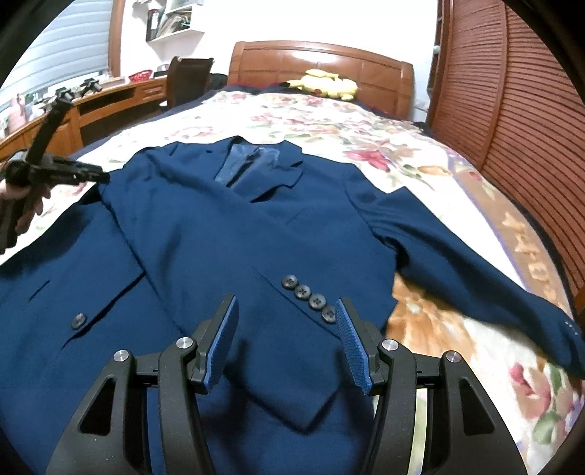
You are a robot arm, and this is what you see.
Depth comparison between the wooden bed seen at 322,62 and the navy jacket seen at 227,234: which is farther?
The wooden bed
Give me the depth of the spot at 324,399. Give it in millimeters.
Roughly 106 mm
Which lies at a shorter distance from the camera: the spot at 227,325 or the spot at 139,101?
The spot at 227,325
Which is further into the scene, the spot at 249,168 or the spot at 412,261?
The spot at 249,168
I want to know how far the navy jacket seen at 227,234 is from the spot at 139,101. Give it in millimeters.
Roughly 1684 mm
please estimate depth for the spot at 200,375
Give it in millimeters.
Roughly 61 mm
